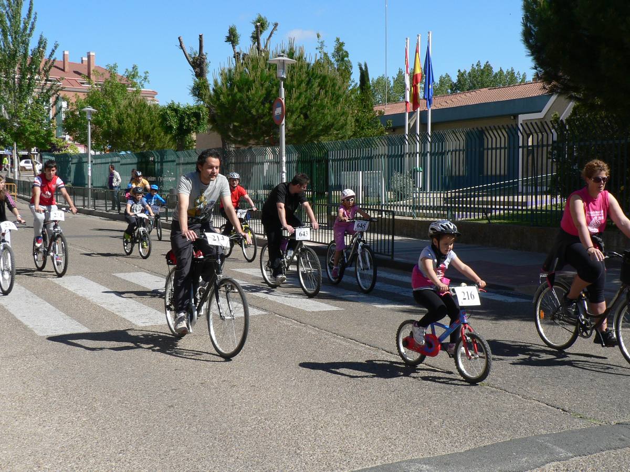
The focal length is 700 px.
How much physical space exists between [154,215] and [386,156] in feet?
19.3

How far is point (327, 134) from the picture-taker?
108 ft

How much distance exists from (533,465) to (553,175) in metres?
11.3

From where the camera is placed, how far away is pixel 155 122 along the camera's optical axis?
163 ft

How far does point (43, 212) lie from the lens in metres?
11.4

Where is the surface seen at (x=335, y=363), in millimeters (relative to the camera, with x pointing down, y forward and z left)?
(1107, 6086, -175)

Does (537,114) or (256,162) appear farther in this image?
(537,114)

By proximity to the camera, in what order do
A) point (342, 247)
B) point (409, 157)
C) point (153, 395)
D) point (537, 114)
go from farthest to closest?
point (537, 114) → point (409, 157) → point (342, 247) → point (153, 395)

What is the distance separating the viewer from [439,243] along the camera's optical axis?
5.53 meters

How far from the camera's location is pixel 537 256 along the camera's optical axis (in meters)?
13.7

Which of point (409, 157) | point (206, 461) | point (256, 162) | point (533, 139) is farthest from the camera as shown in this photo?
point (256, 162)

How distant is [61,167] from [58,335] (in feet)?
122

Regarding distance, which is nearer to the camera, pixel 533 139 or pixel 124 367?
pixel 124 367

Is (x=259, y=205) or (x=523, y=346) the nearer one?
(x=523, y=346)

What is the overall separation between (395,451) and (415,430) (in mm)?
397

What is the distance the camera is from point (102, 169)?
35.2 m

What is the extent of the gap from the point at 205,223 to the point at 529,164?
9.68m

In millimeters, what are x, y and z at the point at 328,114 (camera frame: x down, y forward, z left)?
(-5583, 32156, -612)

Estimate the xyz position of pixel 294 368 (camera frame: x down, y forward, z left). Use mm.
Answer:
(1114, 5910, 170)

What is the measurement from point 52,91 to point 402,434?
46.4 meters

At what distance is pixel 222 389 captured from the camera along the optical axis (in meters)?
5.28

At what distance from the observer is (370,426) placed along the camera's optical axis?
450cm

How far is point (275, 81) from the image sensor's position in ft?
107
